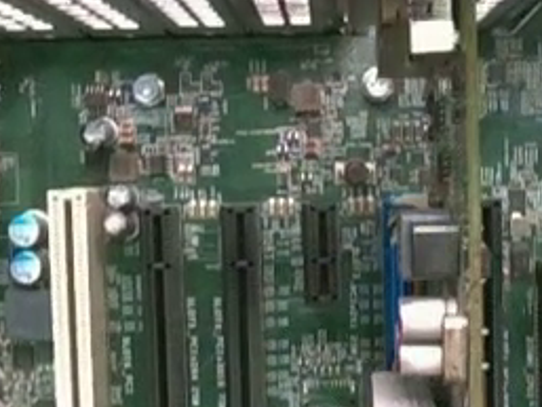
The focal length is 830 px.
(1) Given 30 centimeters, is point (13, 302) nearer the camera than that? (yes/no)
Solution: yes
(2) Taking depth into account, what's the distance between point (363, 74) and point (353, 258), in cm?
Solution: 4.7 centimeters or so.
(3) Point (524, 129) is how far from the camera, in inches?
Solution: Depth: 8.3 inches.
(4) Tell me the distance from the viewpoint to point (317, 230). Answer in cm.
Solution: I'd estimate 20.5 centimeters.
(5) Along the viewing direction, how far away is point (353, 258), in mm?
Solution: The depth is 215 millimeters.
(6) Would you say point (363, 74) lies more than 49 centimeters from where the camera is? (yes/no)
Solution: no
